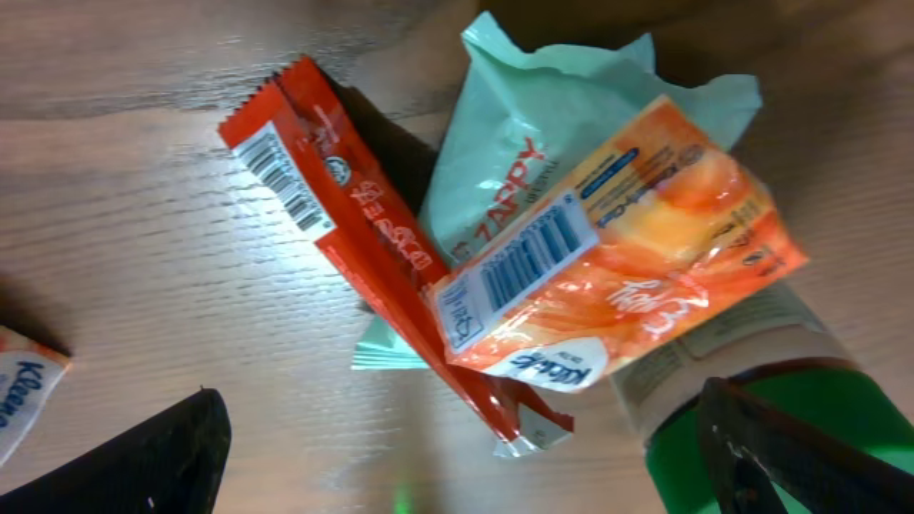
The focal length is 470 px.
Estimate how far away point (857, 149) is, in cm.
15.3
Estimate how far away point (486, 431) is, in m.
0.25
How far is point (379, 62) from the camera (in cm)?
11.9
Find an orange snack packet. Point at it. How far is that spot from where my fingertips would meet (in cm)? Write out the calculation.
Where the fingertips would meet: at (451, 425), depth ≈ 9.5 cm
Orange snack packet: at (651, 242), depth ≈ 9.0 cm
Forward = object depth - fingertip depth = 9.0 - 9.5 = -0.5 cm
Right of the fingertips ≈ 3.9 cm
Down from the fingertips ≈ -3.7 cm
Total distance = √(forward² + right² + down²) = √((-0.5)² + 3.9² + (-3.7)²) = 5.4 cm
